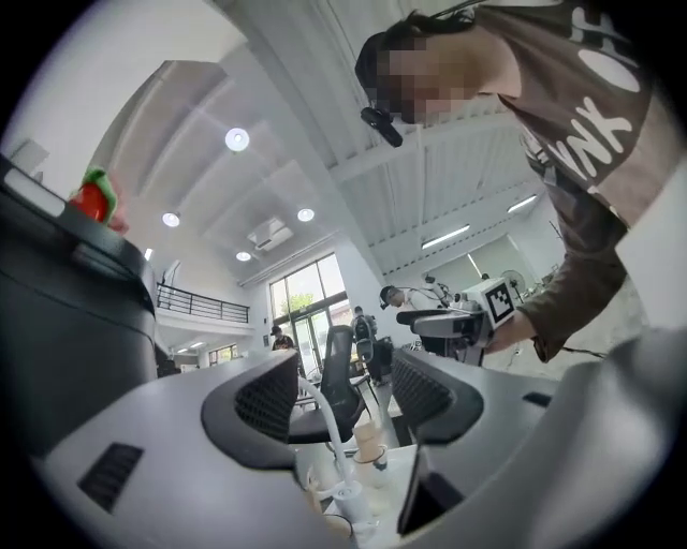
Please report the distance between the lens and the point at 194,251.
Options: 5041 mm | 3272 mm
5041 mm

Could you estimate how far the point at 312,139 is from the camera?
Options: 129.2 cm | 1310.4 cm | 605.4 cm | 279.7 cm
129.2 cm

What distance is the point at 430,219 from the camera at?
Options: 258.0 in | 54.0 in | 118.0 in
118.0 in

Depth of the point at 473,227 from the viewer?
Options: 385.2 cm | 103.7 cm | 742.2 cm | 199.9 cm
385.2 cm

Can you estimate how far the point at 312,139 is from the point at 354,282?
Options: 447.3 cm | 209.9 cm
447.3 cm

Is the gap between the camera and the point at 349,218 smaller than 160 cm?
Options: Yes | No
No

